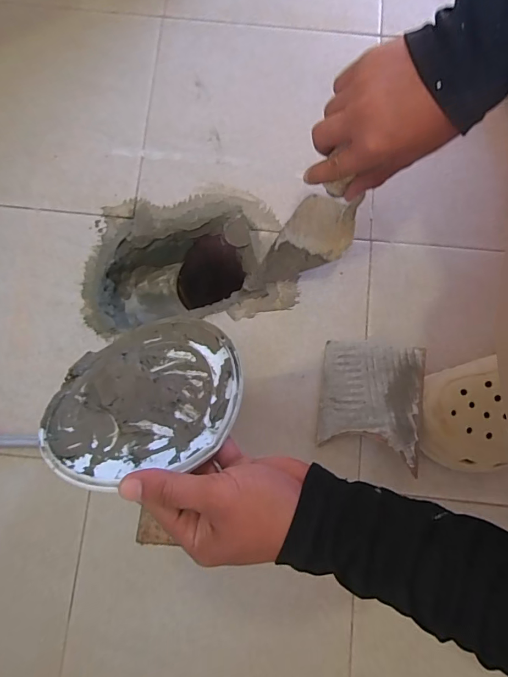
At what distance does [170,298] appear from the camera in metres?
0.560

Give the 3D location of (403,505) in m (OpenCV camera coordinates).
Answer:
(0.097, 0.108, 0.260)

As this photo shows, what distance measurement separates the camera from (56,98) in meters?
0.521

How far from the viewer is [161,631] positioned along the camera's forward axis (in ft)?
1.356

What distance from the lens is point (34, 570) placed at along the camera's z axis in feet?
1.395

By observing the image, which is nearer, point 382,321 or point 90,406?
point 90,406

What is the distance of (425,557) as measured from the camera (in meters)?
0.229

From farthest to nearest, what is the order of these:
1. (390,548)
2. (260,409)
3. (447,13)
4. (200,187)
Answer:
(200,187)
(260,409)
(447,13)
(390,548)

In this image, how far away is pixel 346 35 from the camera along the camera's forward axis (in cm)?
55.4

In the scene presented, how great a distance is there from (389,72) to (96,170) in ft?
1.240

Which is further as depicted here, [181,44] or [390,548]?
[181,44]

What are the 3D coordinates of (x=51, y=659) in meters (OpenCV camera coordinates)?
(-0.204, 0.324, 0.406)

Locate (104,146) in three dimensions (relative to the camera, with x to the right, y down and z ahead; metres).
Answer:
(-0.192, -0.247, 0.519)

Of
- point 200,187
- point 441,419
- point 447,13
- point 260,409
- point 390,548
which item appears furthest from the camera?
point 200,187

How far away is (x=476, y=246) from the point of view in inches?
19.59

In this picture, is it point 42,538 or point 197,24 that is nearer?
point 42,538

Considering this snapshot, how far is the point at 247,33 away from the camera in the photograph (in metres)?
0.548

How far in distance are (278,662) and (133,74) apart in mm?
722

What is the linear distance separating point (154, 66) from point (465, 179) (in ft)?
1.413

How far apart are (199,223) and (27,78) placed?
29.3cm

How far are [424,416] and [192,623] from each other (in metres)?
0.321

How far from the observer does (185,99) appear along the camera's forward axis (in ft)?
1.746

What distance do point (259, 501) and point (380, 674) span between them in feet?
1.031
